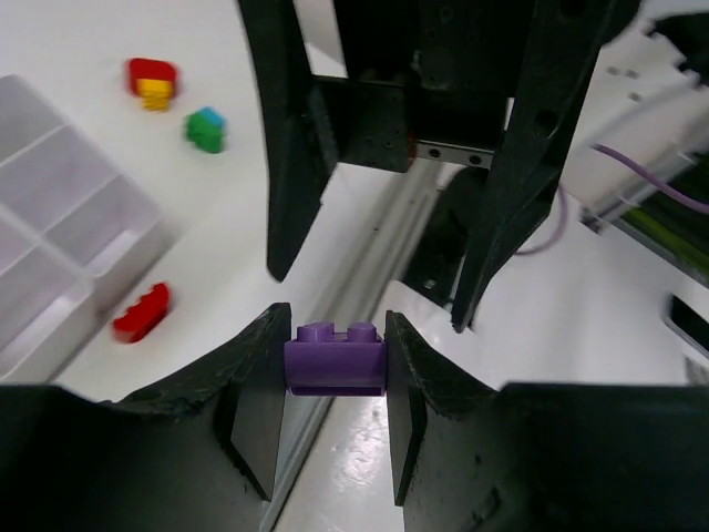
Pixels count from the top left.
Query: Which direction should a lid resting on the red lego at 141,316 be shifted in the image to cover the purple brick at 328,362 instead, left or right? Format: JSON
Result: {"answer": "right"}
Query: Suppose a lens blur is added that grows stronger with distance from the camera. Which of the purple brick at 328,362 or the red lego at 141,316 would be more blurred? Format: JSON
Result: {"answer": "the red lego"}
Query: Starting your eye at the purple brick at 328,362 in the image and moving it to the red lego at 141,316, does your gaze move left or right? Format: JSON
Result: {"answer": "left"}
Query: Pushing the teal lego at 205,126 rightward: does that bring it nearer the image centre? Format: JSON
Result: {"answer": "yes"}
